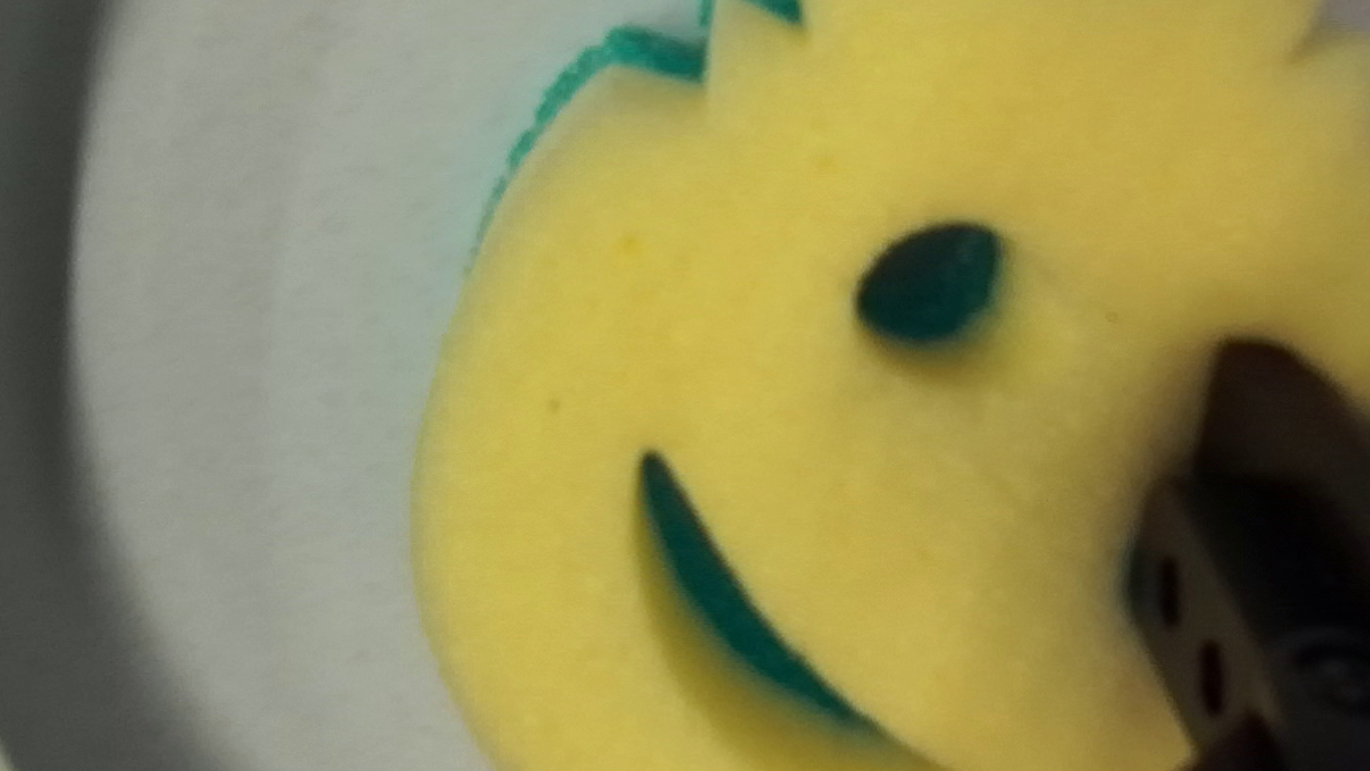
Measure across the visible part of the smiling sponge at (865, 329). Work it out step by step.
Physical size ≈ 6.3 cm
Edge pixels: (544, 104), (1136, 520)
Size in pixels = sqrt((1136 - 544)^2 + (520 - 104)^2) = 724 px
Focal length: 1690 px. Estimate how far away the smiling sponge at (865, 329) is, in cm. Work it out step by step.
Depth = focal length * physical size / size in pixels = 1690 * 6.3 / 724 = 14.7 cm
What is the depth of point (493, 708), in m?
0.15
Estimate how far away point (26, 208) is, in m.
0.16
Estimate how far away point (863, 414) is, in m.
0.14
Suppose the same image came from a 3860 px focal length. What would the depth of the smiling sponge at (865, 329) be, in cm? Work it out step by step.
Depth = focal length * physical size / size in pixels = 3860 * 6.3 / 724 = 33.6 cm
